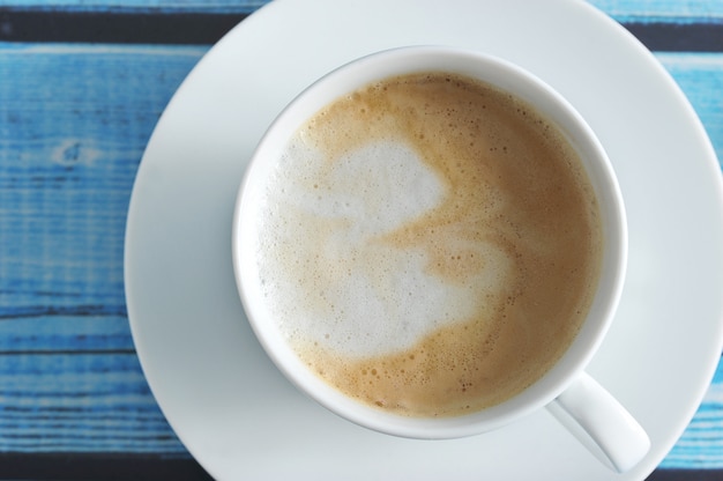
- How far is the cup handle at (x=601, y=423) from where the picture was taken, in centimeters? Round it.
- The cup handle at (x=601, y=423) lies at roughly 28 cm from the camera.
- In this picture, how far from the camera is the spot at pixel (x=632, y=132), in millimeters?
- In this image, the depth of the spot at pixel (x=632, y=132) is roughly 318 mm.
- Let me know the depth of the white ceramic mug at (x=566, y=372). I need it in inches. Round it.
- The z-distance from the camera to the white ceramic mug at (x=566, y=372) is 11 in.
